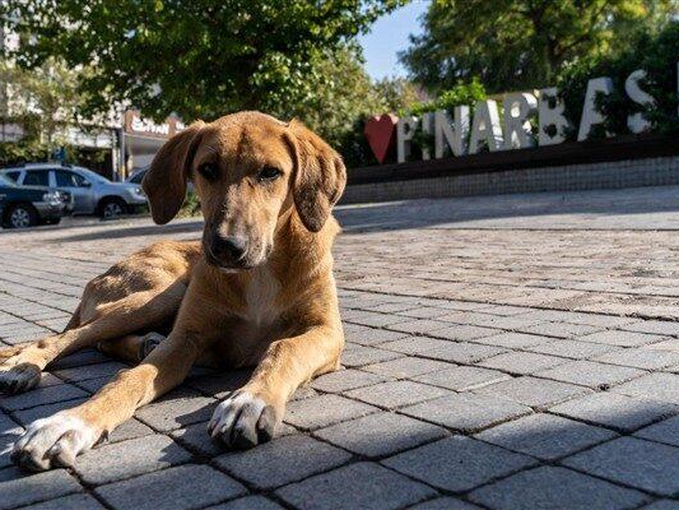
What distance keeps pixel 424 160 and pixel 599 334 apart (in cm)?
1929

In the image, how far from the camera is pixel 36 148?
39434 millimetres

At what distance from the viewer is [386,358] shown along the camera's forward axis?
12.5 ft

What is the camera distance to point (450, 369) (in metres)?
3.49

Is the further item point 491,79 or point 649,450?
point 491,79

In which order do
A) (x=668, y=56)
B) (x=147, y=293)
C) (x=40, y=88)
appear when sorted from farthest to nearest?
(x=40, y=88) > (x=668, y=56) > (x=147, y=293)

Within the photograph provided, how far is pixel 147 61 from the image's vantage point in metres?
17.3

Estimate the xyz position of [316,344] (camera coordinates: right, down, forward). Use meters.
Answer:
(-0.11, 0.41, 3.34)

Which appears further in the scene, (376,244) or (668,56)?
(668,56)

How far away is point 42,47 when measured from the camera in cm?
1810

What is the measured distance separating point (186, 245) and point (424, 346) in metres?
1.88

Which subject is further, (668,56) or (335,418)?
(668,56)

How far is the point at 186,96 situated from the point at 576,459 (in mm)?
16583

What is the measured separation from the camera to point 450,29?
33284 millimetres

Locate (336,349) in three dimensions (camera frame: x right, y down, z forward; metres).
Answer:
(-0.01, 0.46, 3.52)

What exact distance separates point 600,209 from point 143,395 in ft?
33.6

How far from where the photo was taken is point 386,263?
8.00 metres

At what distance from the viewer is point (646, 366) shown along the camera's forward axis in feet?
10.7

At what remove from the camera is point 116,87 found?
737 inches

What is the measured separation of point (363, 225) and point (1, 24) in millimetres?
12096

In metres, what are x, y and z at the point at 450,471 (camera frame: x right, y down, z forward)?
(0.34, 0.66, 2.24)

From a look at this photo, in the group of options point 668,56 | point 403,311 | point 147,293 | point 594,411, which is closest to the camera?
point 594,411

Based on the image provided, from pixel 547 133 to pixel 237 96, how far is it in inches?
317
